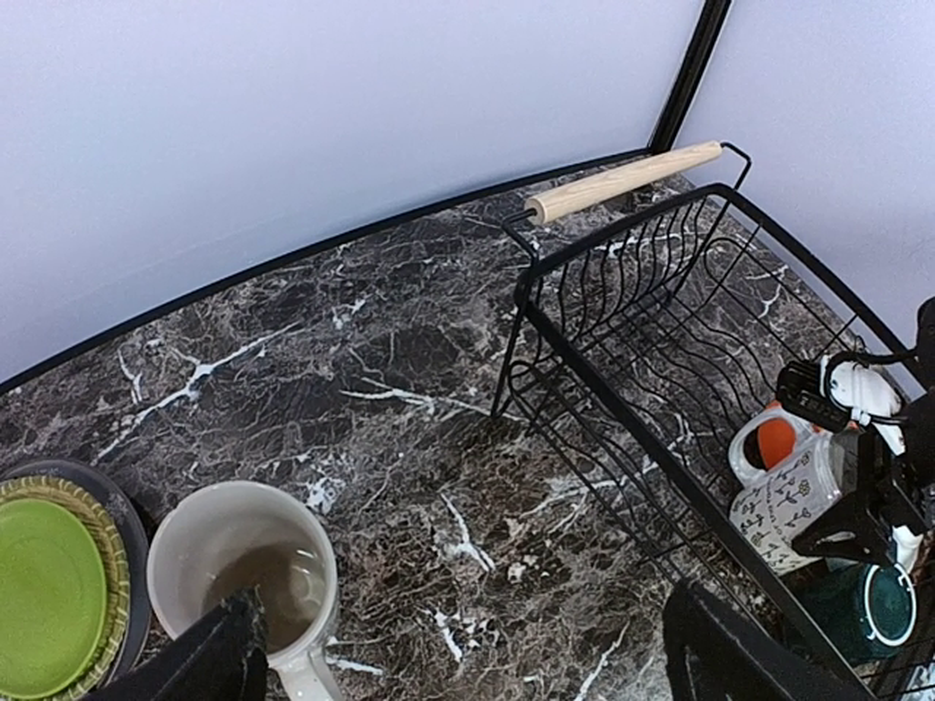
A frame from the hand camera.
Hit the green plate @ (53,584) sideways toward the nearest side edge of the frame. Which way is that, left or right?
Left.
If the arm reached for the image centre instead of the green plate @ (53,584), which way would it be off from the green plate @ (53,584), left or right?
Right.
